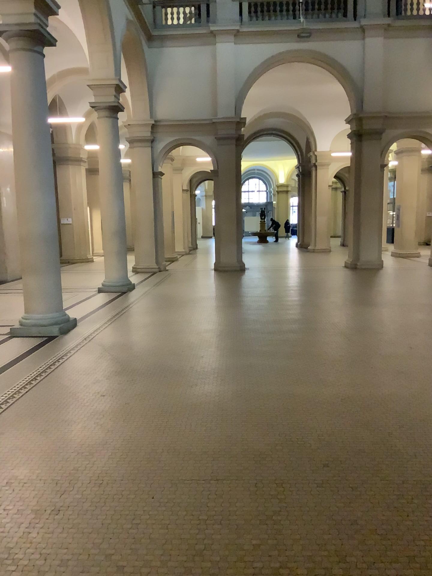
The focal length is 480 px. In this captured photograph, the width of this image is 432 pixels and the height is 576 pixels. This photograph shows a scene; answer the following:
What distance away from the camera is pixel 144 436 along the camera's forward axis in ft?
11.5

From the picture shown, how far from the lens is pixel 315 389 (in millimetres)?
4418

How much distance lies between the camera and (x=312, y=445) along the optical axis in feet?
10.8

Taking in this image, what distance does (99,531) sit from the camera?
2.45 meters

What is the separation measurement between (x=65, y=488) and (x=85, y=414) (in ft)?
3.72

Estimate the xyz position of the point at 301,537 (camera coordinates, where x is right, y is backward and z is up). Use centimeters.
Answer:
(43, -236, -126)

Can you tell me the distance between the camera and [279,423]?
3701 mm

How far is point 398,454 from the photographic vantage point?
10.4ft

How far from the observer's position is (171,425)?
370 cm

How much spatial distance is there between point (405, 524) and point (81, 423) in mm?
2430

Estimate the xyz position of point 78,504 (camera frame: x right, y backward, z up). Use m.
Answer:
(-0.76, -2.68, -1.25)

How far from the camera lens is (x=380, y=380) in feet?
15.1

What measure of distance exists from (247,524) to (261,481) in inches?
16.4

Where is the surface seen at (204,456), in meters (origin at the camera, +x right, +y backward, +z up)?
(-0.07, -3.19, -1.17)

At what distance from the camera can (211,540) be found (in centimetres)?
235
